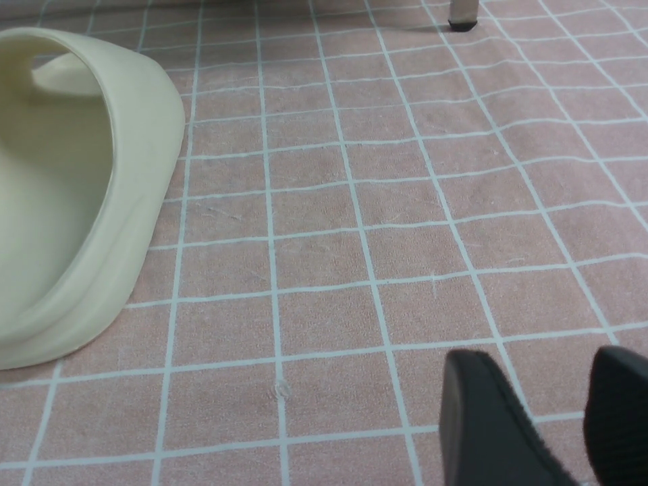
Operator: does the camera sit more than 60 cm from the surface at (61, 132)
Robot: No.
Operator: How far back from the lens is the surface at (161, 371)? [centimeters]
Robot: 26 cm.
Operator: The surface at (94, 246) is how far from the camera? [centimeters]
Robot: 26 cm.
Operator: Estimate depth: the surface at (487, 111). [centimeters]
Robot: 39 cm.
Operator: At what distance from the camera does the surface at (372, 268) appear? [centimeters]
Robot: 29 cm.
